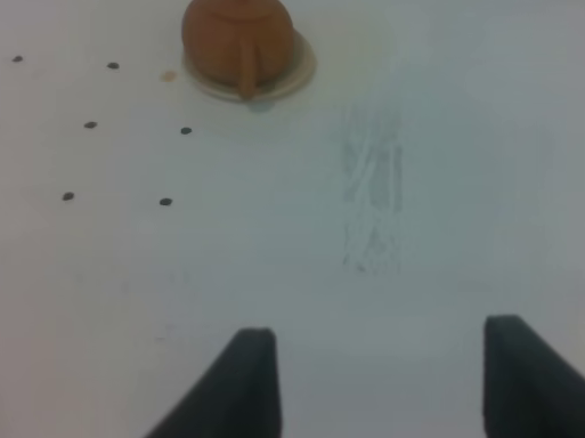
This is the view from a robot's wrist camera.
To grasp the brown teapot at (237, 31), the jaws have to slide left.
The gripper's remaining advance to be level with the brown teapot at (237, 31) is 43.2 cm.
